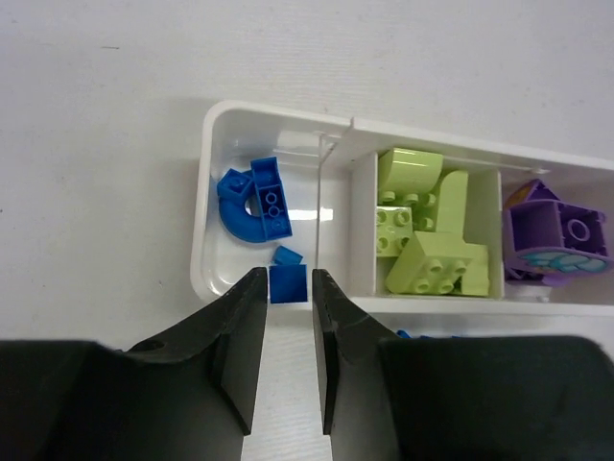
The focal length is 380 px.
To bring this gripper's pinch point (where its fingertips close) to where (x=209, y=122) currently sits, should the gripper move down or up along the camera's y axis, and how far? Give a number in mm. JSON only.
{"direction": "up", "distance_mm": 70}

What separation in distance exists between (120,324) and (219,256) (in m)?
0.07

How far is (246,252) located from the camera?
0.23 meters

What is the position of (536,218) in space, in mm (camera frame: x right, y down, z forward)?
(135, -10, 221)

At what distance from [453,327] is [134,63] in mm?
273

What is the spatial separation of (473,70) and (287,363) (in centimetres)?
26.4

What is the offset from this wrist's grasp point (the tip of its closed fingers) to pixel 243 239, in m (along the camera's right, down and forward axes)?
(-0.033, -0.014, 0.073)

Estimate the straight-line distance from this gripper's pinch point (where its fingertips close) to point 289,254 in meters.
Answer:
0.08

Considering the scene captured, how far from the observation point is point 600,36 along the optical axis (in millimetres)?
341

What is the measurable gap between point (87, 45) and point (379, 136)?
0.599ft

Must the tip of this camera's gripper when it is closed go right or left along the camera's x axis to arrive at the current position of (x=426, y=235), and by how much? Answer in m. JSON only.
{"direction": "right", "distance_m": 0.073}

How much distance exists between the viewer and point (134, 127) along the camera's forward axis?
8.83 inches

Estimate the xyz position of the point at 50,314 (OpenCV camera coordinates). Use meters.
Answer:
(-0.140, 0.043, 0.201)

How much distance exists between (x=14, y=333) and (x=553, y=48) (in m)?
0.45

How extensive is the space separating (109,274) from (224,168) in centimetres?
8.9

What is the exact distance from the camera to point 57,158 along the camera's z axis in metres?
0.21

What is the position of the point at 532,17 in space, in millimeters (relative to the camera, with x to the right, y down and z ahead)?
(194, -189, 322)

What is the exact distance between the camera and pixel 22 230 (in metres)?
0.20

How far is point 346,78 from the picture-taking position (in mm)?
266

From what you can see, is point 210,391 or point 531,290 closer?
point 210,391

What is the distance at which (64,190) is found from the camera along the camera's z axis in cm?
21.0

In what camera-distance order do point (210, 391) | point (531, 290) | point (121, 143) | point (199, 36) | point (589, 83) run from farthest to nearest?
1. point (589, 83)
2. point (531, 290)
3. point (199, 36)
4. point (121, 143)
5. point (210, 391)

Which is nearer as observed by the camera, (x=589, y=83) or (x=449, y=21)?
(x=449, y=21)

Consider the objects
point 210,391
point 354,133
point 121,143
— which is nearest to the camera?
point 210,391

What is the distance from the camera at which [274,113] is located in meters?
0.18

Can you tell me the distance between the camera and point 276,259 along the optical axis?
0.23 meters

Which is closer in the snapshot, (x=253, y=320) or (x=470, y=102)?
(x=253, y=320)
